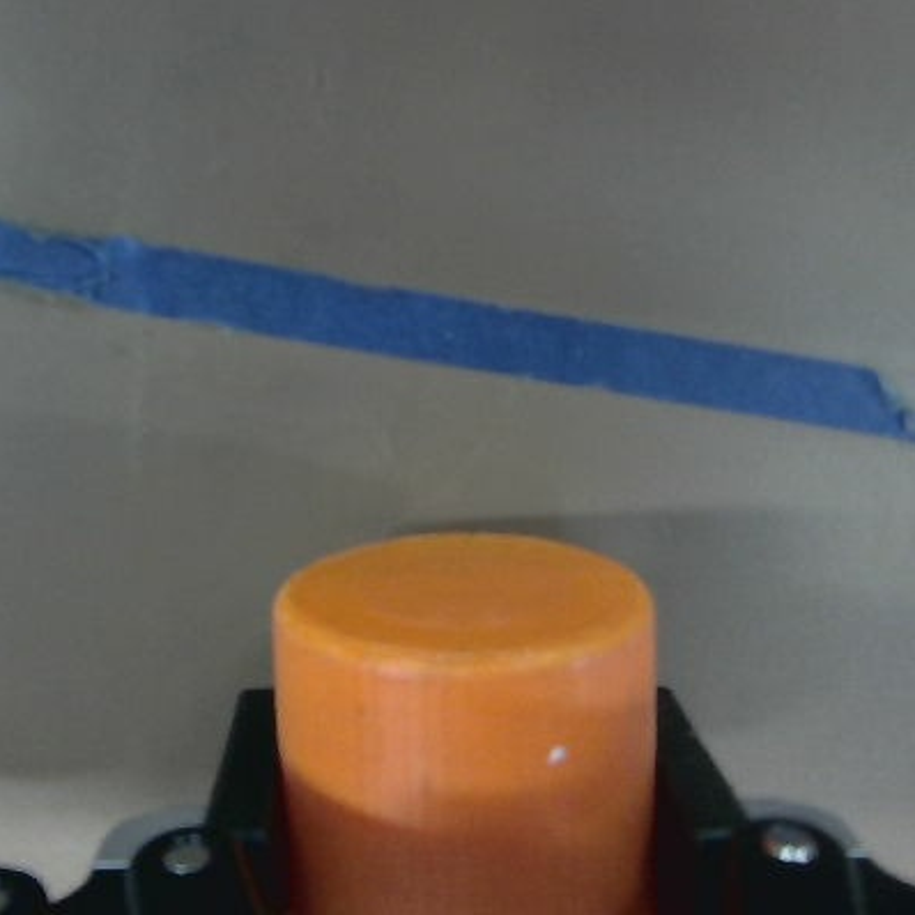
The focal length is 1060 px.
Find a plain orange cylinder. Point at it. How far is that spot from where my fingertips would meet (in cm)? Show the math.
Where the fingertips would meet: at (452, 749), depth ≈ 16.0 cm
Plain orange cylinder: at (467, 674), depth ≈ 11.8 cm
Ahead = object depth - fingertip depth = 11.8 - 16.0 = -4.2 cm
Right of the fingertips ≈ -0.1 cm
Down from the fingertips ≈ -2.4 cm
Distance = √(ahead² + right² + down²) = √((-4.2)² + (-0.1)² + (-2.4)²) = 4.8 cm
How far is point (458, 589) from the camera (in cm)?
13.8
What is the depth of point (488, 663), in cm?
11.9
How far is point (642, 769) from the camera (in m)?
0.13
